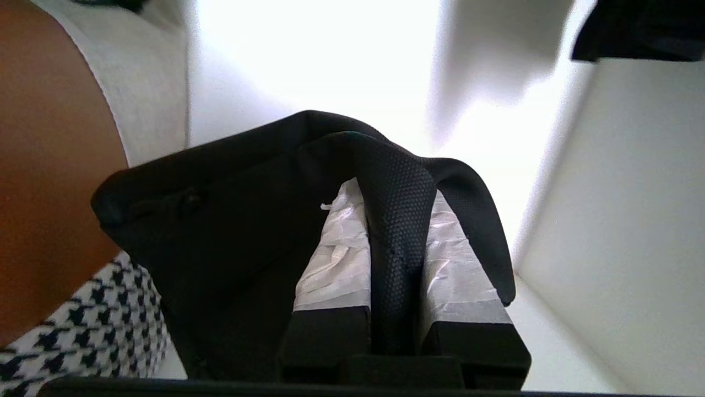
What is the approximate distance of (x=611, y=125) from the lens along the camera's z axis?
22.31 inches

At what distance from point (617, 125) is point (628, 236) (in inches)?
6.85

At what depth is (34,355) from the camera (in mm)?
223

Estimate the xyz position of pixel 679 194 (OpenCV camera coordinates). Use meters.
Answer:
(0.430, -0.013, 0.470)

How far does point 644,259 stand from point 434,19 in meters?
0.459

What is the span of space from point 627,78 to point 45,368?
75.7 cm

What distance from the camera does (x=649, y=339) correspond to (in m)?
0.510

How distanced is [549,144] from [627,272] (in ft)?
0.829

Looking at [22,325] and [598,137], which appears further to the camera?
[598,137]

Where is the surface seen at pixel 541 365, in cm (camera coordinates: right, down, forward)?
(28.2, 24.4, 53.6)

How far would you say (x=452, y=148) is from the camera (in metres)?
0.624

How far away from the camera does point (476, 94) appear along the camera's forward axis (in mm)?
573

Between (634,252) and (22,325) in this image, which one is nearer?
(22,325)

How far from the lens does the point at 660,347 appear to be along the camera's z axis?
49.4 cm

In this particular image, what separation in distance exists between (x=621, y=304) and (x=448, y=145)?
366 millimetres

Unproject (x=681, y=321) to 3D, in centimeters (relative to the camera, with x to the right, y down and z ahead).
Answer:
(43.1, 15.4, 46.9)

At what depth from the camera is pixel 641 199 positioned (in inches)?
20.39

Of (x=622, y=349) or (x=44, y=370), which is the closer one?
(x=44, y=370)

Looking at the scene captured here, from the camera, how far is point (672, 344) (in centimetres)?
48.0

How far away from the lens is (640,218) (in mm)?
521

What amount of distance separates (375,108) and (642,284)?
0.469 m
